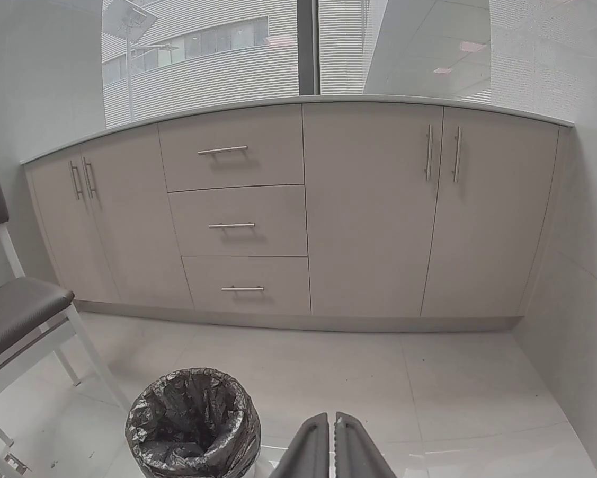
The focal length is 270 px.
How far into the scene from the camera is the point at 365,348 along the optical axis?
2.955 feet

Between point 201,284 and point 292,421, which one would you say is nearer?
point 292,421

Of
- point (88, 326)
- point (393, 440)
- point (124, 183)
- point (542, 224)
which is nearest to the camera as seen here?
point (393, 440)

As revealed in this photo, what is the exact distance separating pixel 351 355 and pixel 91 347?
767mm

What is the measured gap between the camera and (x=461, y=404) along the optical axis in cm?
61.7

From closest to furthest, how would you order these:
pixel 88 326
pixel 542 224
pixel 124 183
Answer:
1. pixel 542 224
2. pixel 124 183
3. pixel 88 326

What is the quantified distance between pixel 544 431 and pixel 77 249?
1.775 m

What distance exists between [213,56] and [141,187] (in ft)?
2.548

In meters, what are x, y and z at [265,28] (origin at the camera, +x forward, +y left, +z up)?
(1.107, 0.167, 0.961)

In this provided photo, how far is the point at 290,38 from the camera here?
111.2 cm

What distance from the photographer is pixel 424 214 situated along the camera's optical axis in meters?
0.741

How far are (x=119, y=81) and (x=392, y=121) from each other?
1494mm

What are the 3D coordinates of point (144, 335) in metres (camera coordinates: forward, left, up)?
(1.041, 0.661, -0.391)

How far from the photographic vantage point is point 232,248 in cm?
88.4

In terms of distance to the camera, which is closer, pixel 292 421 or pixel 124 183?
pixel 292 421

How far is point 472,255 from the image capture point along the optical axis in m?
0.750

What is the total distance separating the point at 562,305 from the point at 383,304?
0.581 metres

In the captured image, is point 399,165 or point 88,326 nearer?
point 399,165

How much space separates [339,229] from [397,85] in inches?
28.67

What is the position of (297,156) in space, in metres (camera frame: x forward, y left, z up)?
(0.752, 0.004, 0.228)

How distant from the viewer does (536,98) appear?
0.705 m

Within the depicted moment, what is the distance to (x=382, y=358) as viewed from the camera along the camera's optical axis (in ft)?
2.765

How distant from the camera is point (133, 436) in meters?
0.364
